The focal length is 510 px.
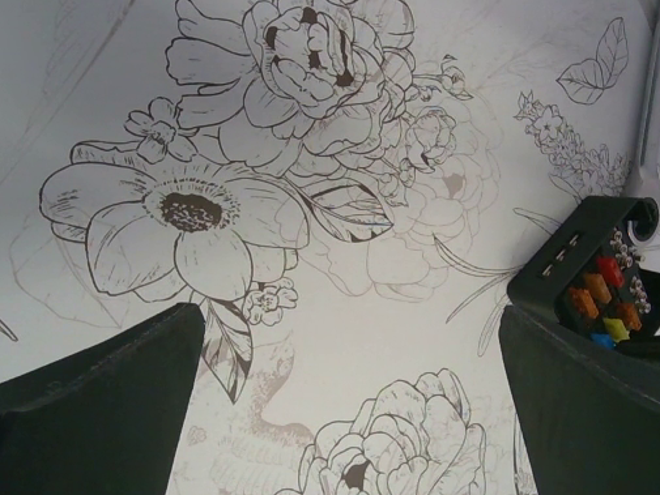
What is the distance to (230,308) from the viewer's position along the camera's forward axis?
0.21 m

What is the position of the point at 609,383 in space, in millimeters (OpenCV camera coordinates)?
(47, 23, 82)

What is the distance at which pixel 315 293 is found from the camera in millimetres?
230

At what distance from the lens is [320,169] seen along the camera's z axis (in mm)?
222

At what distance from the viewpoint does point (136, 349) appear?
0.362 ft

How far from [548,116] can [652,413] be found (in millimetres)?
243

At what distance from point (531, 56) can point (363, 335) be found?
171 millimetres

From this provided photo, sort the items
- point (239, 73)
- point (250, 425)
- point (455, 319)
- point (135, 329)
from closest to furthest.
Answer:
point (135, 329) < point (239, 73) < point (250, 425) < point (455, 319)

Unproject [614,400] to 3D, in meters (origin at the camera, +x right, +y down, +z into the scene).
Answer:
(0.046, 0.025, 0.079)

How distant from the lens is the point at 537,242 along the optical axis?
289 mm

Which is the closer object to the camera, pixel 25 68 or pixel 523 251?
pixel 25 68

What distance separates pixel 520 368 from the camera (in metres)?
0.13

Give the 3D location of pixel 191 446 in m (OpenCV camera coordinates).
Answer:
(-0.058, 0.083, 0.215)

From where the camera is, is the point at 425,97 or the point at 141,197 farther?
the point at 425,97

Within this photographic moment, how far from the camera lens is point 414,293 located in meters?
0.25

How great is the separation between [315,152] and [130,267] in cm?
8.8

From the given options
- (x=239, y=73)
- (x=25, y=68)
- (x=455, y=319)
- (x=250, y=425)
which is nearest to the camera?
(x=25, y=68)

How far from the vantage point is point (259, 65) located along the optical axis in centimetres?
20.4

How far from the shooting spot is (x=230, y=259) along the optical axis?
0.21m

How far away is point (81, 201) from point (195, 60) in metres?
0.07

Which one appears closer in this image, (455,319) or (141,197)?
(141,197)

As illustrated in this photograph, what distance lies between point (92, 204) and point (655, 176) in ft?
1.05

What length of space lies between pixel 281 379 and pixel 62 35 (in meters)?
0.16
